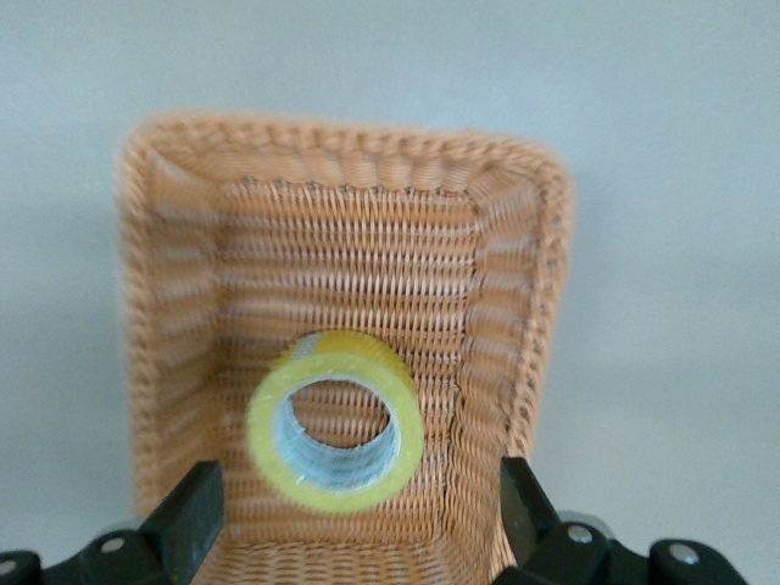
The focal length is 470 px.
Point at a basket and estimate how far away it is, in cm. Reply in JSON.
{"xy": [272, 232], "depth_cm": 30.4}
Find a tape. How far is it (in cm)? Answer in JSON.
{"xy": [326, 478], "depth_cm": 30.9}
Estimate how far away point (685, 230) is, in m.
0.314
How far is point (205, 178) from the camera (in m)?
0.285
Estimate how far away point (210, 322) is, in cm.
31.6
